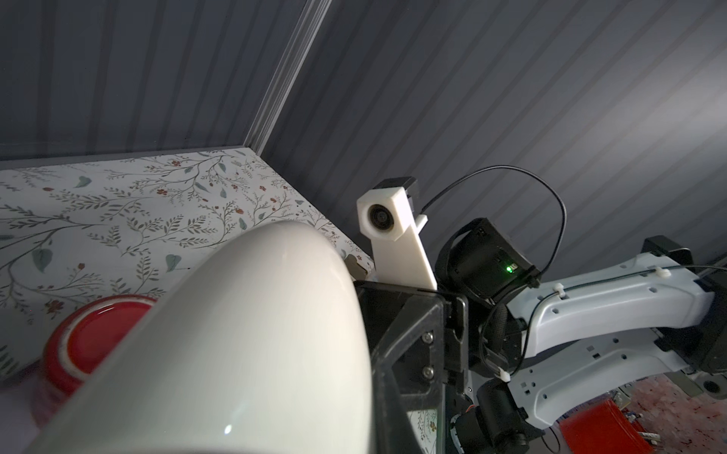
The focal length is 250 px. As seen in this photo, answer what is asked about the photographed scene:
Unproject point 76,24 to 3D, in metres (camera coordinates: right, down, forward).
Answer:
(-0.355, -0.234, 0.315)

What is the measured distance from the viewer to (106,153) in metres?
0.443

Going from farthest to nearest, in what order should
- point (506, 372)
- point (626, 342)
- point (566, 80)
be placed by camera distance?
1. point (566, 80)
2. point (626, 342)
3. point (506, 372)

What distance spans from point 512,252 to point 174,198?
516 mm

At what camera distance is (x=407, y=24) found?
55.9 centimetres

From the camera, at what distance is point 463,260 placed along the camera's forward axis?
0.239 meters

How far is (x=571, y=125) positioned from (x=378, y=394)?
664mm

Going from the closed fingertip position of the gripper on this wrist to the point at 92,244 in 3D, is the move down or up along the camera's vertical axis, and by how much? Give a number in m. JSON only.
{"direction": "up", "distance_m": 0.030}

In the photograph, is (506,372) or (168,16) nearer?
(506,372)

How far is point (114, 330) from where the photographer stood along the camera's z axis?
0.212 metres

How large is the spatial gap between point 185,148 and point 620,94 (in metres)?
0.906

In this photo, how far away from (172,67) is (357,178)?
429 millimetres

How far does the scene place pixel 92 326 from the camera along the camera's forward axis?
20.5 centimetres

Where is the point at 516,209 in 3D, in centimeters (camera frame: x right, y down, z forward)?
(36.1, -4.0, 60.4)

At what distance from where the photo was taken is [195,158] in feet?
1.792

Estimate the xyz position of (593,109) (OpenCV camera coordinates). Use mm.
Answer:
(458, -219, 507)

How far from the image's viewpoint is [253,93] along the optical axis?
0.634 metres

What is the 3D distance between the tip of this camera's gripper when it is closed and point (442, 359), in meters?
0.099

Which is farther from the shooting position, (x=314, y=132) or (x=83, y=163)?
(x=314, y=132)

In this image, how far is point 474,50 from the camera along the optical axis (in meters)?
0.536

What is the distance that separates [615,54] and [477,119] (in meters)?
0.248

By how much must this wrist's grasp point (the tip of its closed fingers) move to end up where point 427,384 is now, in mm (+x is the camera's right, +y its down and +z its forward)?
(41, 43, 68)

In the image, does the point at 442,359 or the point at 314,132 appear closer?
the point at 442,359

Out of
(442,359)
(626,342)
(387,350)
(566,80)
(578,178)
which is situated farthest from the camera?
(578,178)

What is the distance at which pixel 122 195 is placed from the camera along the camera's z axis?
389 mm

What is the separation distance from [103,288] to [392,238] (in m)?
0.351

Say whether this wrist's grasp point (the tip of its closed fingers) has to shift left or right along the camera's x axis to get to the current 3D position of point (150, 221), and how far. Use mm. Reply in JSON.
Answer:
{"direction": "left", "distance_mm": 325}
